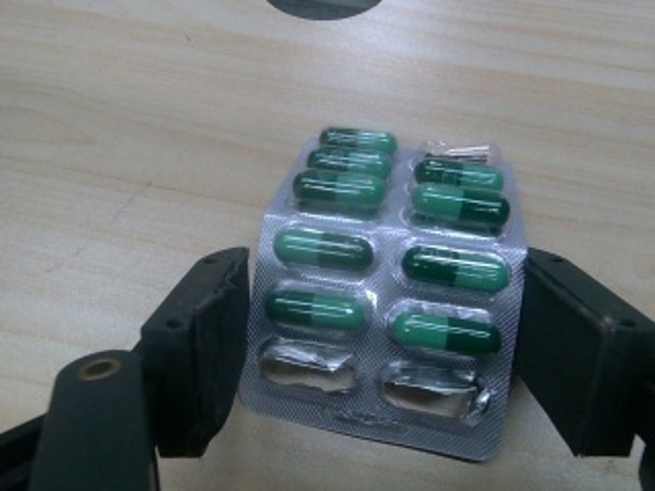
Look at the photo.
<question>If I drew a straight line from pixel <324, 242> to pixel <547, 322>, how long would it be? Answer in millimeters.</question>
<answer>Roughly 42 millimeters</answer>
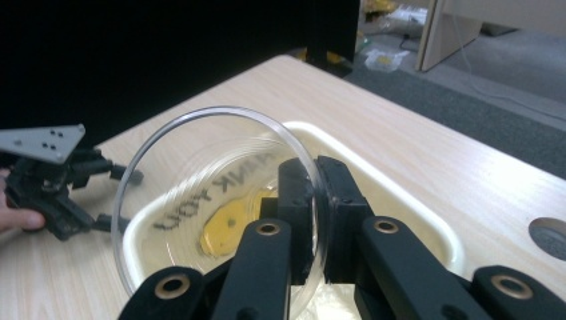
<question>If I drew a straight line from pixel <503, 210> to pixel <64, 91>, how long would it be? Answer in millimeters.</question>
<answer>Roughly 1139 millimeters</answer>
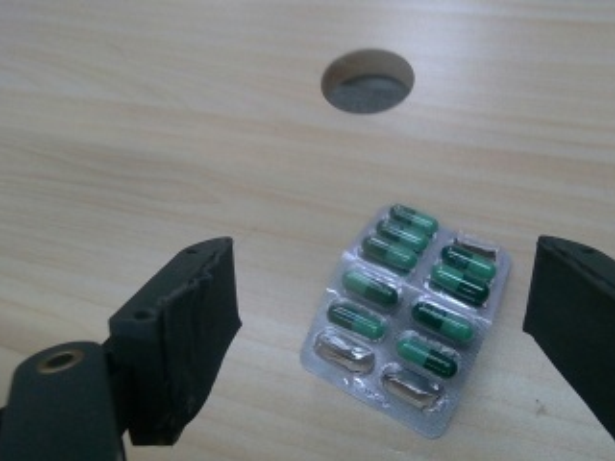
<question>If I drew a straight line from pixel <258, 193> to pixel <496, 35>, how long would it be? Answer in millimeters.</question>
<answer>Roughly 159 millimeters</answer>
